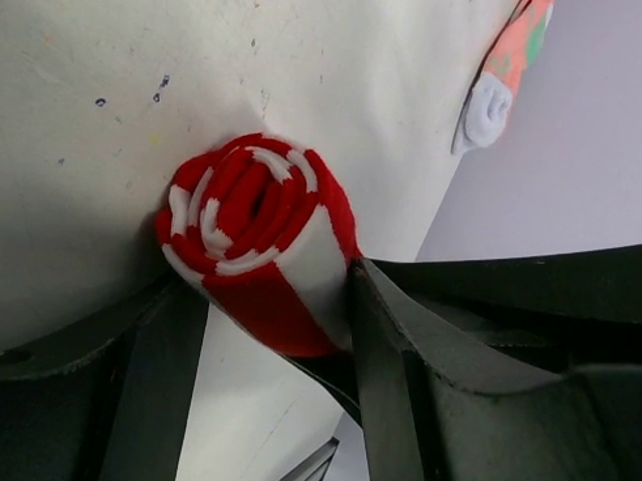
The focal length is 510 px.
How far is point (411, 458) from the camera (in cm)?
6.8
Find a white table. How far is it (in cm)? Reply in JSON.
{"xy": [75, 45], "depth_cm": 8.7}
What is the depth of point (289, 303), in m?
0.116
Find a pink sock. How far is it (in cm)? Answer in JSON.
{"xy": [532, 5], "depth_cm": 47.7}
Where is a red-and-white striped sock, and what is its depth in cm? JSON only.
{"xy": [258, 234], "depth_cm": 11.2}
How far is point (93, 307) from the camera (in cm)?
11.7
